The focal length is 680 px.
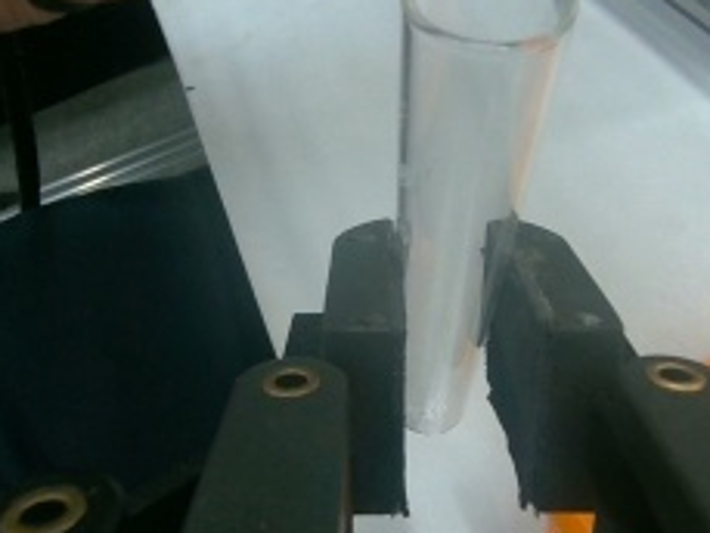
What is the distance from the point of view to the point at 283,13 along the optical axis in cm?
35.3

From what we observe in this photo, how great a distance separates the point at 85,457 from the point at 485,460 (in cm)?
18.5

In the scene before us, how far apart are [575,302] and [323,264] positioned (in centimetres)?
17.1

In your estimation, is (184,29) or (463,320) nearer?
(463,320)

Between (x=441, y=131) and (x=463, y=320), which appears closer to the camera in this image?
(x=441, y=131)

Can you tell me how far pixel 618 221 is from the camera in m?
0.229

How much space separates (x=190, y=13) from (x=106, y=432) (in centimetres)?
22.2

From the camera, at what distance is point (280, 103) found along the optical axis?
12.14 inches

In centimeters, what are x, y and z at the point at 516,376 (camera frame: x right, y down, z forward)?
(2.1, 1.4, 8.6)

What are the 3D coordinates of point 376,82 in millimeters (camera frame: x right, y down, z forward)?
(10, -82, 303)

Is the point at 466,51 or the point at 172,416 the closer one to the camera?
the point at 466,51

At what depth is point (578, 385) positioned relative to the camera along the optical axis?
2.99 inches

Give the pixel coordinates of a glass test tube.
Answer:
[469,147]

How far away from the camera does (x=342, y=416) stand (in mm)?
68

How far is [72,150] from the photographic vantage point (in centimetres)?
134.7

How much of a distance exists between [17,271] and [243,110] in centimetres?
13.7

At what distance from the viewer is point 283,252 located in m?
0.254

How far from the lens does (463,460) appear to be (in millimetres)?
190
